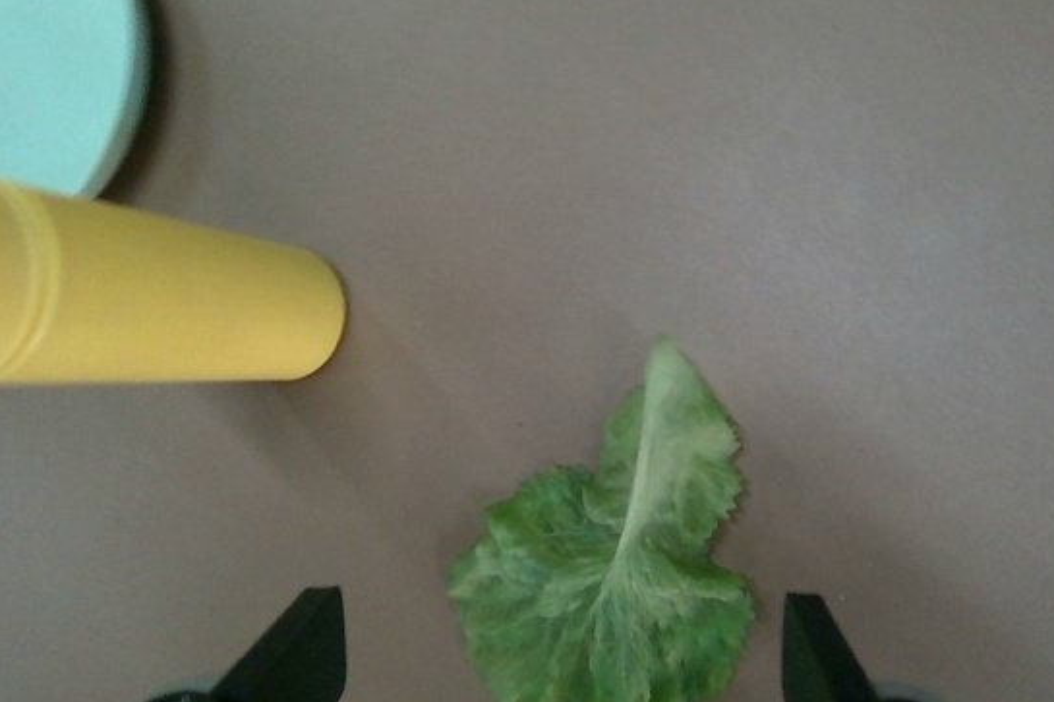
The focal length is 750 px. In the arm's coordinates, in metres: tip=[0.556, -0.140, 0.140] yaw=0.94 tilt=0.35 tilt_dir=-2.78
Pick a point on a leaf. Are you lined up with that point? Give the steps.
Leaf: at (612, 615)
Spot straight below the gripper: (685, 516)
Gap right in the picture ≈ -0.031 m
Gap up in the picture ≈ -0.040 m
Picture right, in the arm's axes = (cos(yaw), sin(yaw)) = (cos(0.94), sin(0.94)) = (0.590, 0.808)
Picture up, in the arm's axes = (-sin(yaw), cos(yaw)) = (-0.808, 0.590)
Move = gap right × picture right + gap up × picture up = -0.031 × (0.590, 0.808) + (-0.040) × (-0.808, 0.590) = (0.014, -0.049) m
Target = tip + move = (0.556, -0.140) + (0.014, -0.049) = (0.570, -0.189) m
Length of the move = √(0.014² + (-0.049)²) = 0.051 m
Lined up (within 0.02 m)? 0.051 ≥ 0.02, so no
